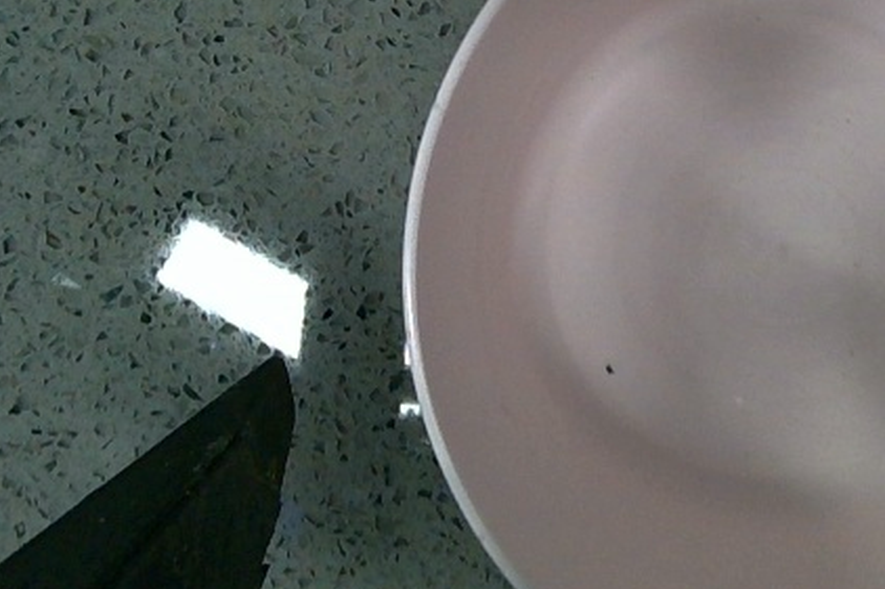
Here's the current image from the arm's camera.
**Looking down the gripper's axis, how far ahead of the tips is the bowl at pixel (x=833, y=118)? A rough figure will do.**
2 inches

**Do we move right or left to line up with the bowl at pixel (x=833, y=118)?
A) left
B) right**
B

